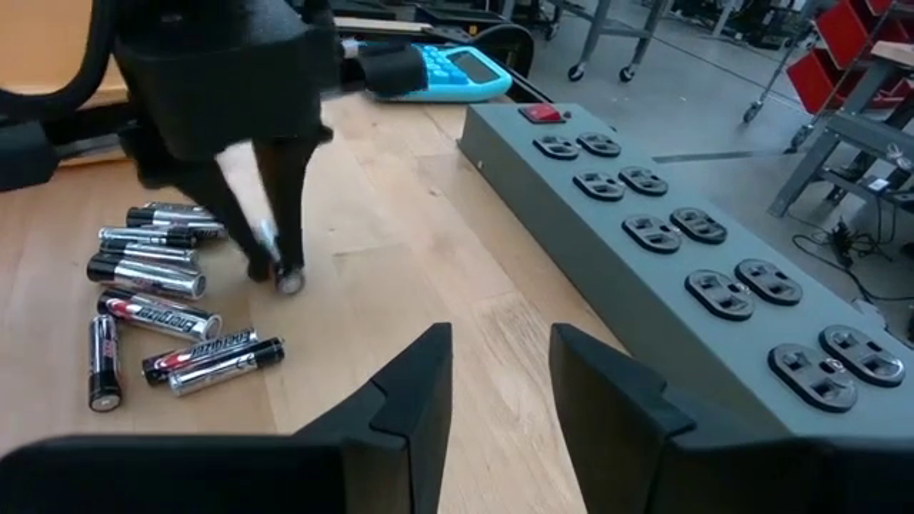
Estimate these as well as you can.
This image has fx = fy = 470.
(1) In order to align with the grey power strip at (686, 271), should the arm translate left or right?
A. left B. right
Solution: B. right
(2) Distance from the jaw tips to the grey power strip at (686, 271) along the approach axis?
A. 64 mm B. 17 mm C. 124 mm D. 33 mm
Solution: C. 124 mm
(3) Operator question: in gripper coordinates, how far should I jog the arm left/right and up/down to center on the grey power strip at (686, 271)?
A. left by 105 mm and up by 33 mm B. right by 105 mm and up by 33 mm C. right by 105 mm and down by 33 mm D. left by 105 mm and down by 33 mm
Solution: C. right by 105 mm and down by 33 mm
